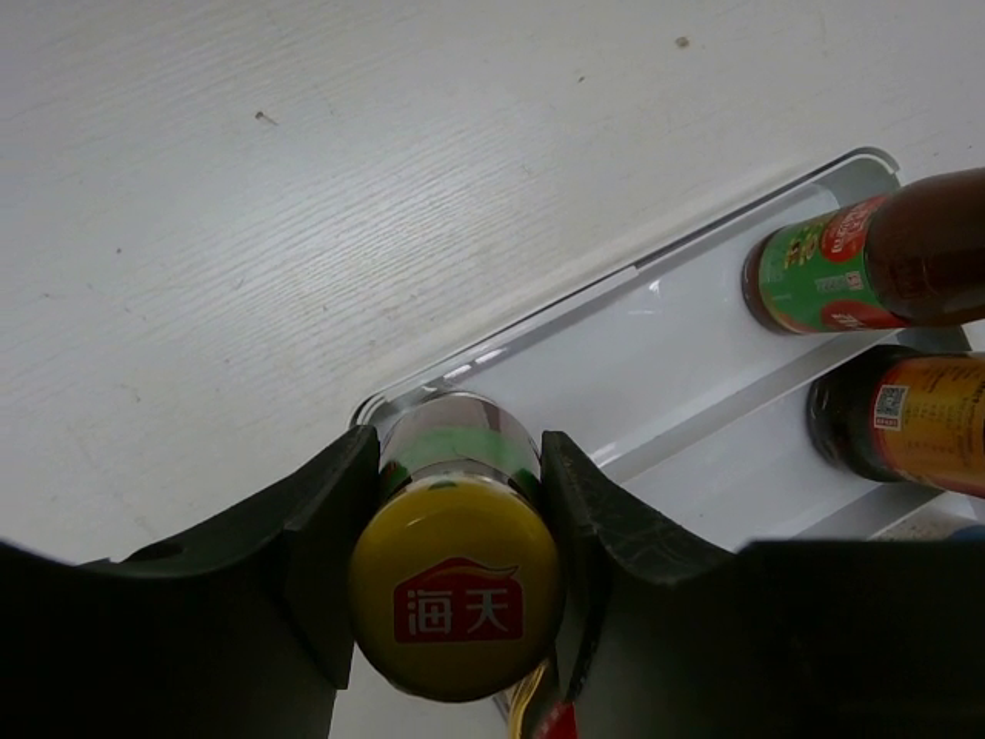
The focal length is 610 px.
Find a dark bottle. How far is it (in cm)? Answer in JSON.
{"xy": [894, 260], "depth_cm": 20.5}
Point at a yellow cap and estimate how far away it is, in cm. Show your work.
Location: (456, 591)
Endpoints: (455, 476), (455, 701)
Size in the image = 701 − 476 = 225 px
Real size ≈ 3.4 cm
Distance = focal length × real size ÷ size in the image = 610 × 3.4 ÷ 225 = 9.2 cm
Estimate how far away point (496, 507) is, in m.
0.091
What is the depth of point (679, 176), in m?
0.298
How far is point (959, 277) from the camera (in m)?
0.187
